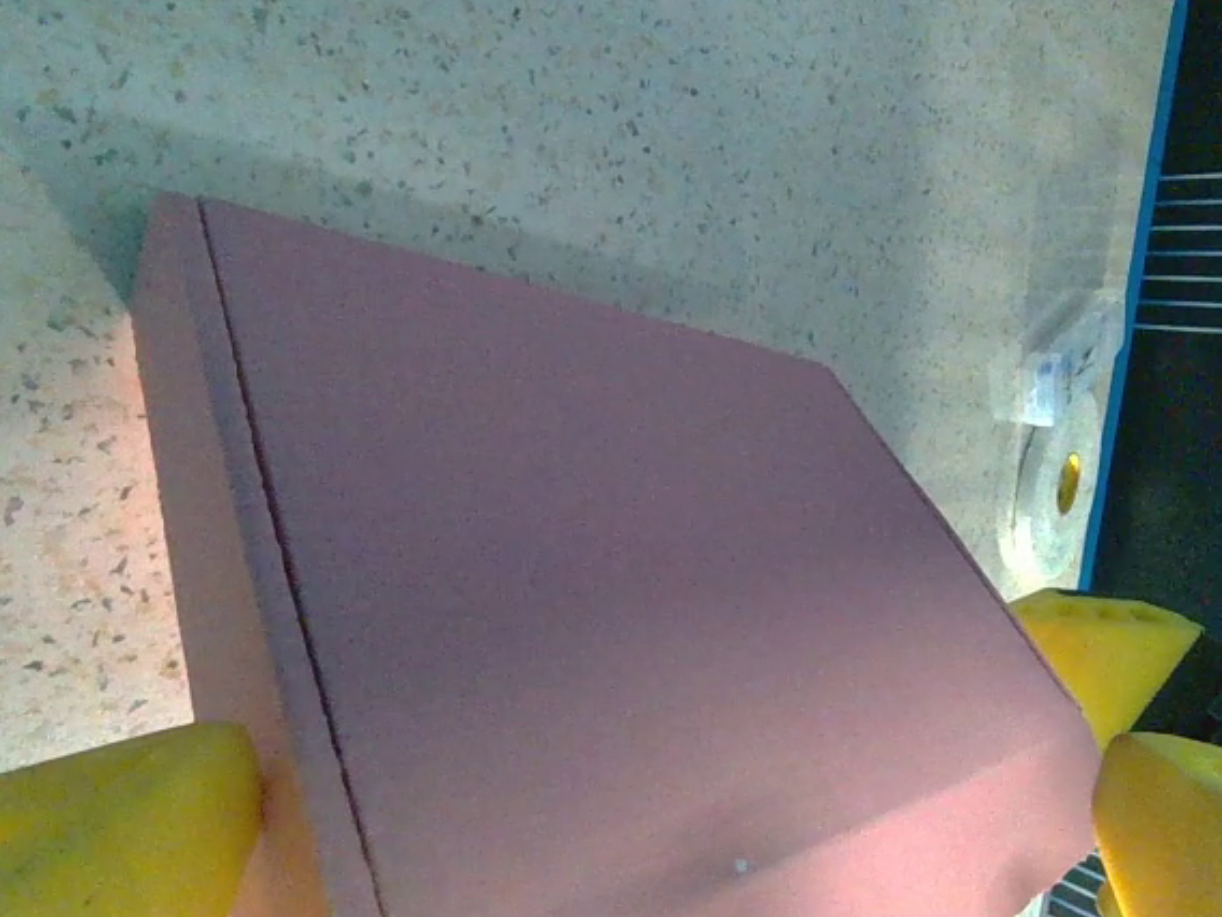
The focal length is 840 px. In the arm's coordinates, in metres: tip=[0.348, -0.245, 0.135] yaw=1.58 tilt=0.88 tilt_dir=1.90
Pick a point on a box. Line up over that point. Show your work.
Box: pixel (622, 676)
Spot straight below the gripper: (548, 709)
Error right in the image ~ 0.016 m
Error up in the image ~ -0.003 m
Image right, in the arm's axes = (cos(yaw), sin(yaw)) = (cos(1.58), sin(1.58)) = (-0.009, 1.000)
Image up, in the arm's axes = (-sin(yaw), cos(yaw)) = (-1.000, -0.009)
Move = error right * image right + error up * image up = 0.016 * (-0.009, 1.000) + (-0.003) * (-1.000, -0.009) = (0.003, 0.016) m
Goal = tip + move = (0.348, -0.245) + (0.003, 0.016) = (0.351, -0.229) m
Distance to move = sqrt(0.003**2 + 0.016**2) = 0.016 m
Already lined up (within 0.02 m)? 0.016 < 0.02, so yes
